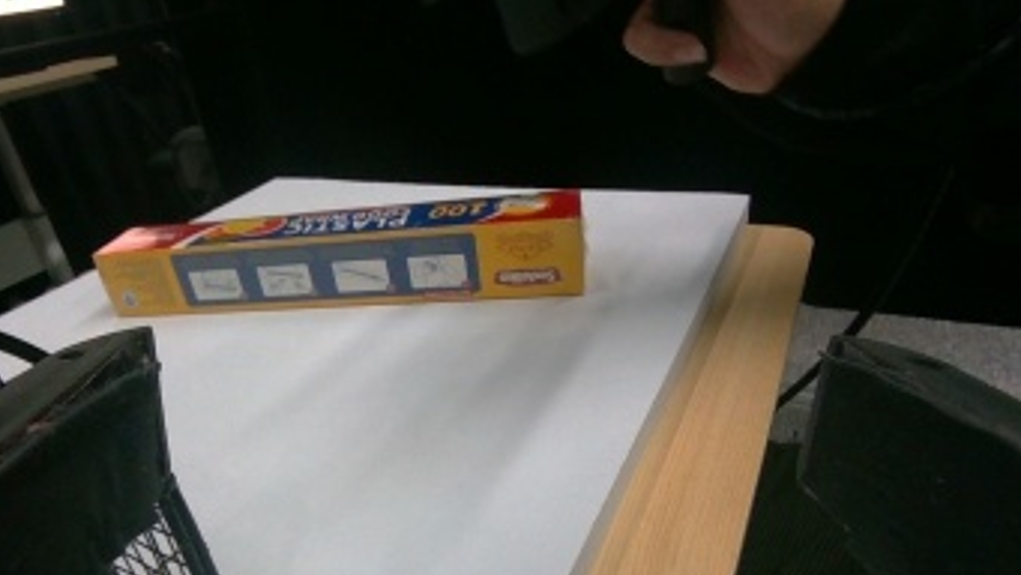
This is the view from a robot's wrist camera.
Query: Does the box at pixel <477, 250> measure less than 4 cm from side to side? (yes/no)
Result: no
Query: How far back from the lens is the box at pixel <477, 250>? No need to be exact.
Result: 41 cm
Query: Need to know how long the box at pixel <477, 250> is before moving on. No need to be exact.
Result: 34 cm
